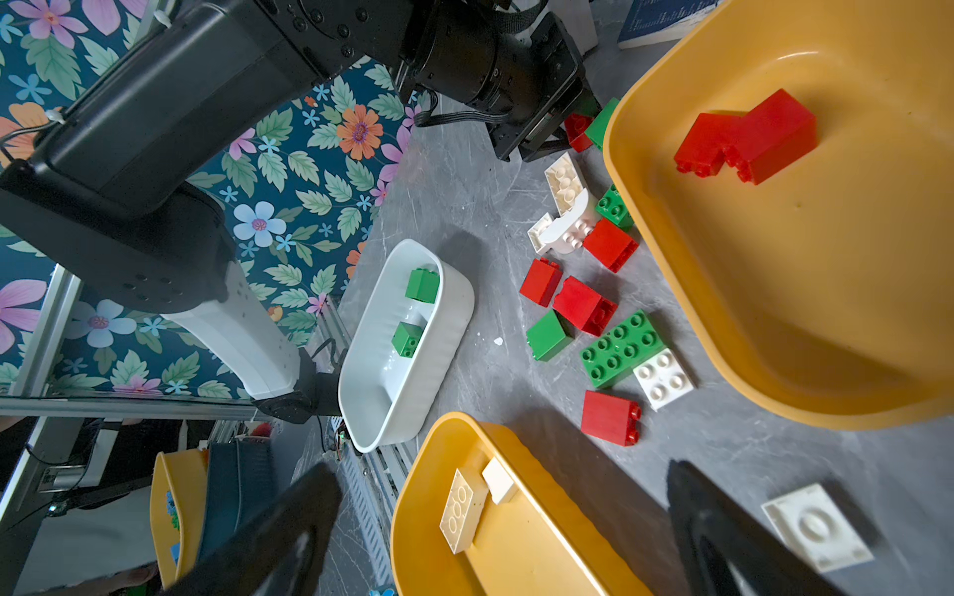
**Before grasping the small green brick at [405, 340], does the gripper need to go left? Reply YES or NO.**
YES

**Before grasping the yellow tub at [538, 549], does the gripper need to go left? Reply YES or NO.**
NO

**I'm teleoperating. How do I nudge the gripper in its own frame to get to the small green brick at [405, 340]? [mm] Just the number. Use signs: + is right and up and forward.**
(-120, -178, 317)

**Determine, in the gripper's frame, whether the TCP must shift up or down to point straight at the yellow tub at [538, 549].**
down

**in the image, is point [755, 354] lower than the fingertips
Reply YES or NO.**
NO

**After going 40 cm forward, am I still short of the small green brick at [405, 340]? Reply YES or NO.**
NO

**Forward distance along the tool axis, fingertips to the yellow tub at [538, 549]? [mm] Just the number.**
98

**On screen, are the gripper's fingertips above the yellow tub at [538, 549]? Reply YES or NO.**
YES

